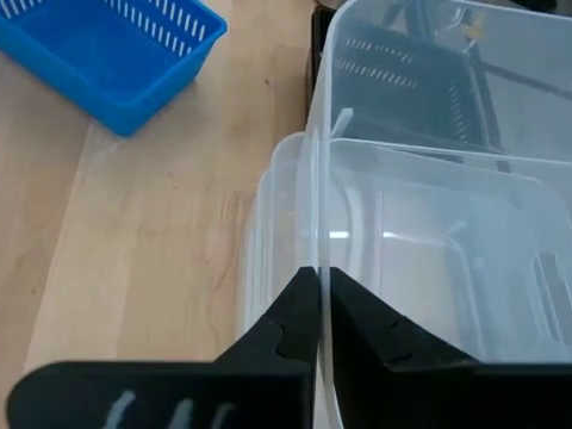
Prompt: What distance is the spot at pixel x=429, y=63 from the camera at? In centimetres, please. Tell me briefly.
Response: 17.9 cm.

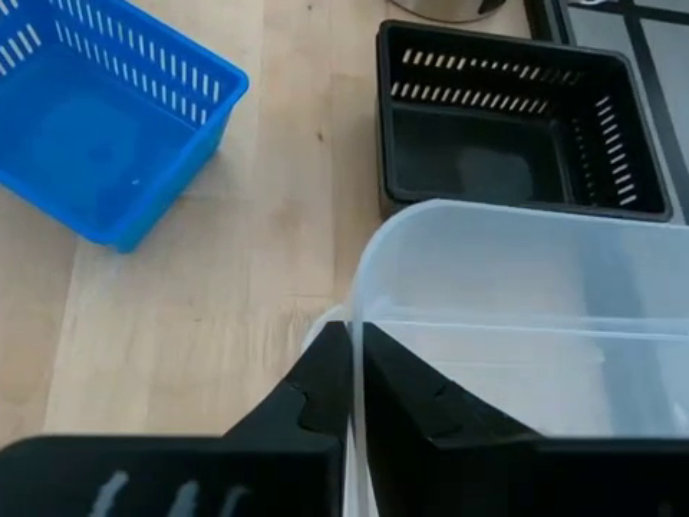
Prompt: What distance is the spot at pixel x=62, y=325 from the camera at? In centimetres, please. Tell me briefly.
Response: 21.7 cm.

